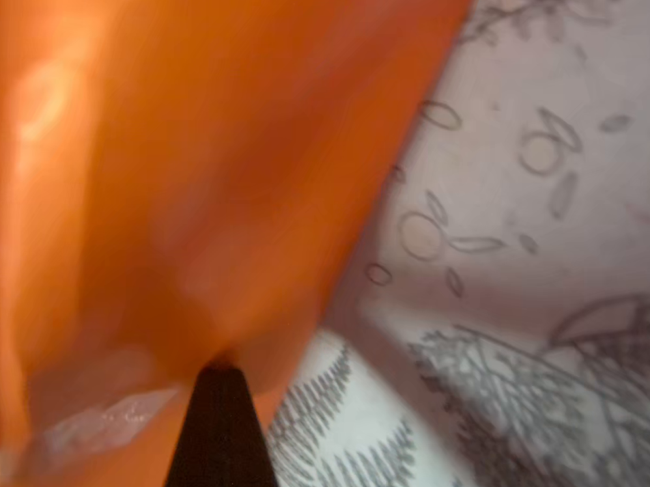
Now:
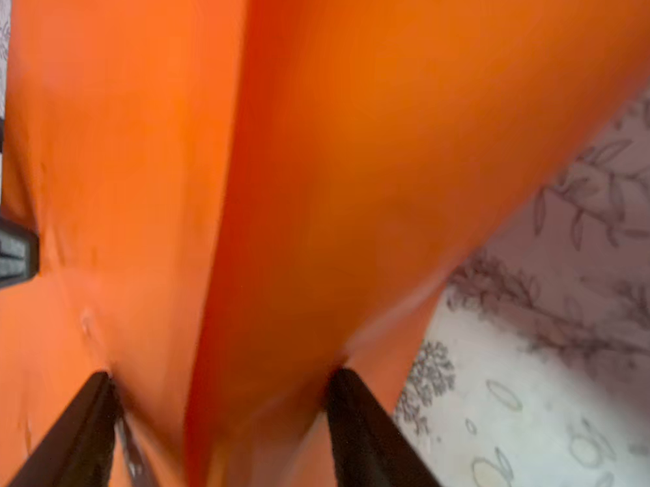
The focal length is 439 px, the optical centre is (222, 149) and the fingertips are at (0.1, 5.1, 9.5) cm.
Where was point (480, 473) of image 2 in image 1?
[408, 231]
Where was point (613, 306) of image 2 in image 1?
out of view
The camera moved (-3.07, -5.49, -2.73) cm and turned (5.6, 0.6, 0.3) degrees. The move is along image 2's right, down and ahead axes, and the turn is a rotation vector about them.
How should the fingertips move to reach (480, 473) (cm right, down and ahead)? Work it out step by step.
Same point in image 1: (408, 231)
Lens distortion: small, but non-square pixels can throw off triangulation
Depth by eye ≈ 11.4 cm
Right of the camera ≈ 6.7 cm
Down from the camera ≈ 7.9 cm
From the fingertips = (right, down, depth) − fingertips = (6.7, 7.9, 11.4) − (0.1, 5.1, 9.5) = (6.6, 2.8, 1.9) cm
Would the fingertips close on that exact spot? no
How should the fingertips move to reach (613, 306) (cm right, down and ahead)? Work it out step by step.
Same point in image 1: out of view, so can't triangulate
Depth by eye ≈ 9.1 cm
Right of the camera ≈ 8.1 cm
Down from the camera ≈ 3.0 cm
From the fingertips = (right, down, depth) − fingertips = (8.1, 3.0, 9.1) − (0.1, 5.1, 9.5) = (8.0, -2.1, -0.4) cm
Would the fingertips close on that exact spot? no
